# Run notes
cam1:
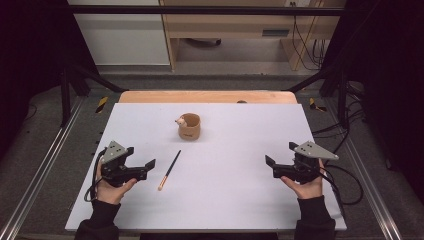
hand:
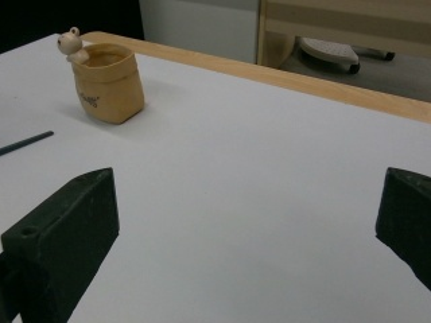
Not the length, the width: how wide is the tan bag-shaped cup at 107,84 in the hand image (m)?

0.074 meters.

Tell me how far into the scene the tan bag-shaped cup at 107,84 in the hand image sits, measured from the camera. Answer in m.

0.332 meters.

